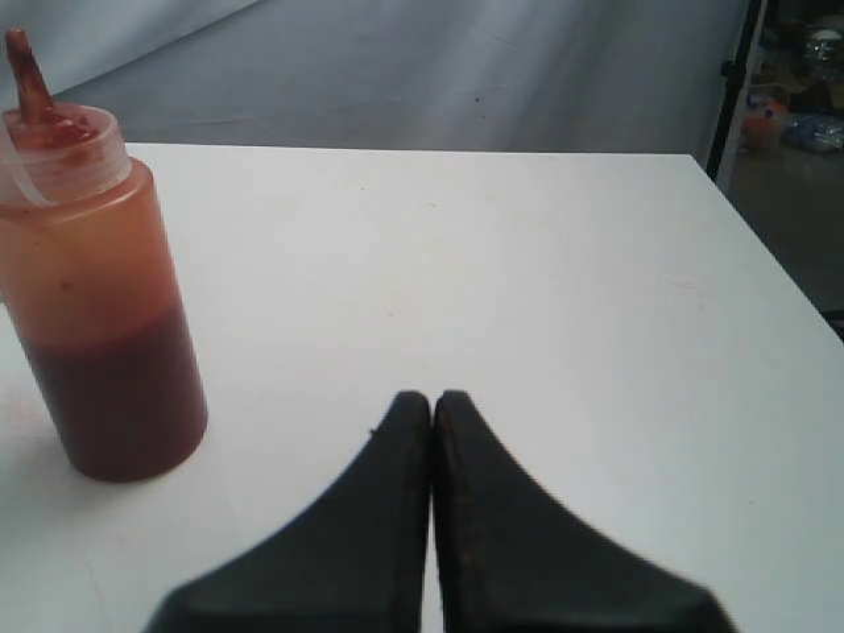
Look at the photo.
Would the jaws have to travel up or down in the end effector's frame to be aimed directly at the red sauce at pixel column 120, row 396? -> Down
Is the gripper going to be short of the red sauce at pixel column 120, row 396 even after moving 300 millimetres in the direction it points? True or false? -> False
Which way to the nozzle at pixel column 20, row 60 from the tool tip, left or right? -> Left
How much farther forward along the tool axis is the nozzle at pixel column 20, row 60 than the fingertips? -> 16.0 centimetres
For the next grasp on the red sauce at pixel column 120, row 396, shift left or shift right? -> Left
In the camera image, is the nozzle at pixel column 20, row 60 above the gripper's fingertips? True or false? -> True
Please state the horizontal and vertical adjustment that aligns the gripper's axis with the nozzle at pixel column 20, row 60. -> Left 15.0 centimetres, then up 6.9 centimetres
